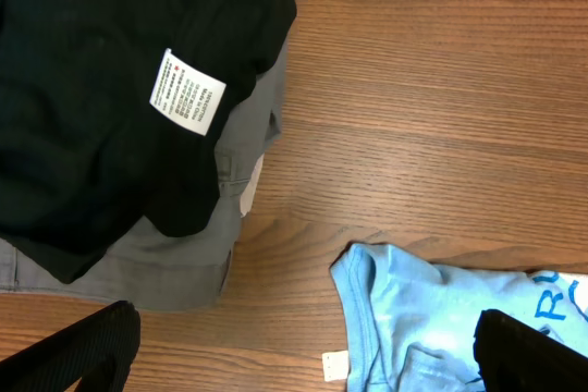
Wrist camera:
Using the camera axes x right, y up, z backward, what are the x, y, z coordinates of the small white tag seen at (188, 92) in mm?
(-52, 45, -153)
